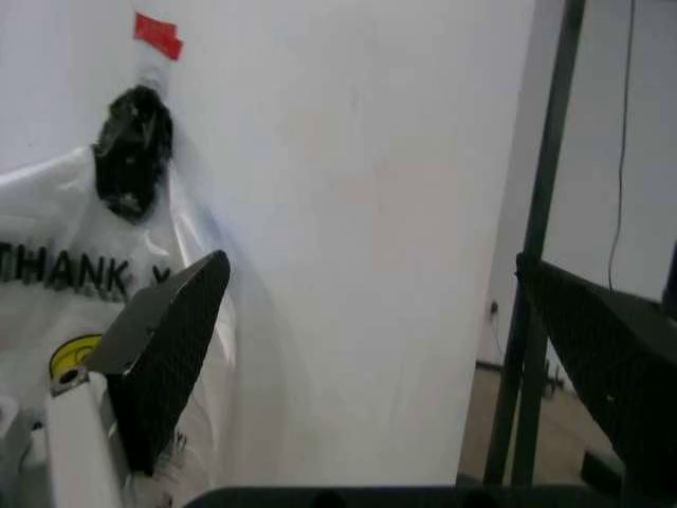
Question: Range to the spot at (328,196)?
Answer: roughly 489 millimeters

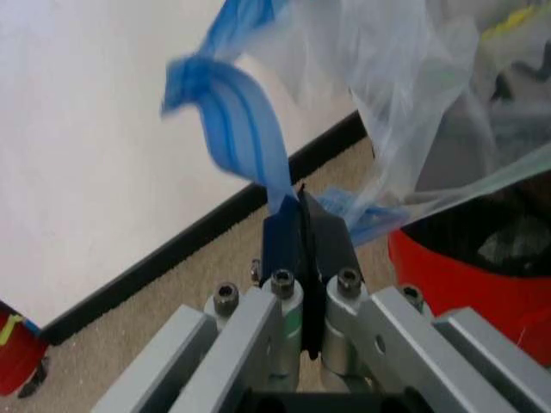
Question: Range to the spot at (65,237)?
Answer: roughly 556 millimeters

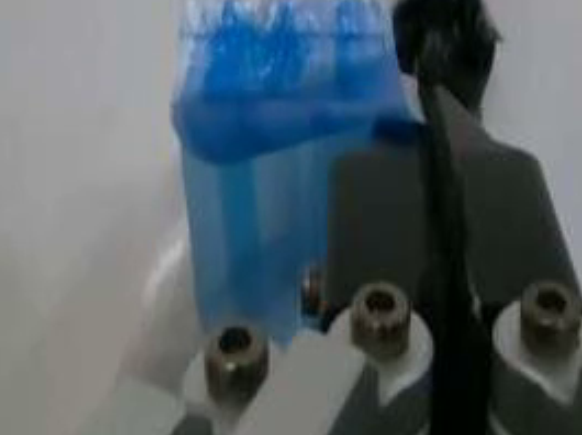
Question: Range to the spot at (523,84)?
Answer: roughly 504 millimeters

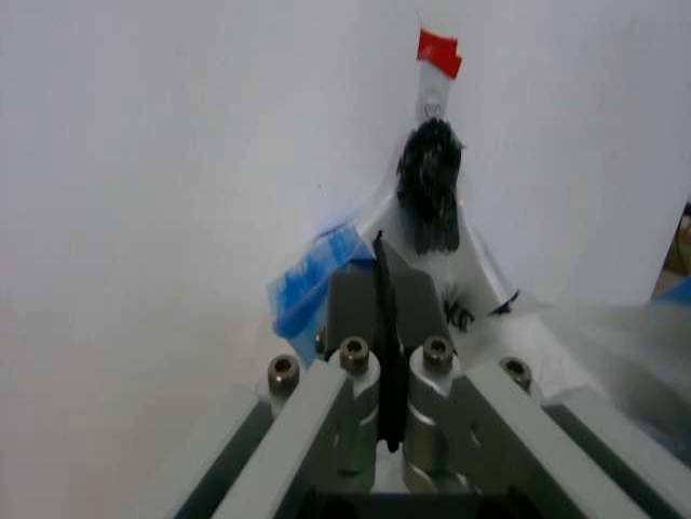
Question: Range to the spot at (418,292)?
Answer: roughly 114 millimeters

